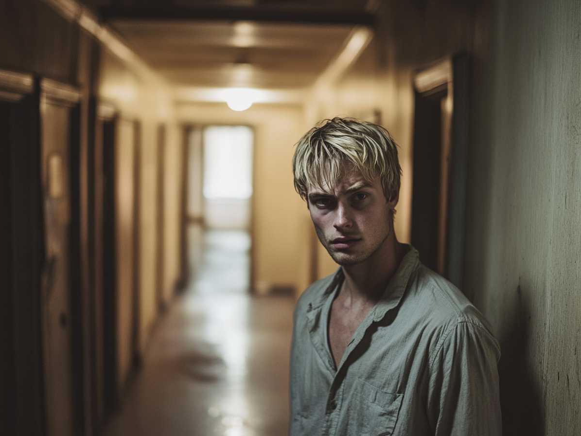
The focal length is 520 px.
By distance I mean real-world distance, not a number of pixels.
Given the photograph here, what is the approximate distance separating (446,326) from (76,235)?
2666 millimetres

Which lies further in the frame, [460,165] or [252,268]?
[252,268]

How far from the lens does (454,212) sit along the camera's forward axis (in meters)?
1.75

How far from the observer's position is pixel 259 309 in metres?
6.69

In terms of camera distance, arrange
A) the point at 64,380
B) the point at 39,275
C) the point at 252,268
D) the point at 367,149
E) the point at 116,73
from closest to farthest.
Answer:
the point at 367,149, the point at 39,275, the point at 64,380, the point at 116,73, the point at 252,268

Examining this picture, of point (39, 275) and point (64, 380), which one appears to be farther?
point (64, 380)

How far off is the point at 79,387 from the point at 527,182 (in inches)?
117

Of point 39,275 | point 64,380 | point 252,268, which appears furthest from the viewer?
point 252,268

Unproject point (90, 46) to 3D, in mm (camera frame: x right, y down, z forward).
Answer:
(-1276, -1089, 3345)

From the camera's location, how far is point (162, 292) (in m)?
6.50

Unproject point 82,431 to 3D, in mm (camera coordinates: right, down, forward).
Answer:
(-1301, 1333, 3283)

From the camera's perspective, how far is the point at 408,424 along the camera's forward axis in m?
1.13

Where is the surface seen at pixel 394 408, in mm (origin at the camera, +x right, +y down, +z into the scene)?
(230, 422, 1158)

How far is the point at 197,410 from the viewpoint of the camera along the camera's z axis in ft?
12.2

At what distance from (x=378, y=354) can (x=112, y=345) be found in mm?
3243

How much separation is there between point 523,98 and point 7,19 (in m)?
2.06

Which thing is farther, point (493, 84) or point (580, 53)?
point (493, 84)

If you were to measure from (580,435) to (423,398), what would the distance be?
0.31m

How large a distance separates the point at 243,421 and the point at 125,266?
68.9 inches

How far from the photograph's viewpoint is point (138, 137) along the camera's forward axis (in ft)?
16.1

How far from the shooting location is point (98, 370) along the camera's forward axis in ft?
12.0

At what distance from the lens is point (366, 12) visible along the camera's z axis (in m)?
3.22

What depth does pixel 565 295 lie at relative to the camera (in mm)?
1084
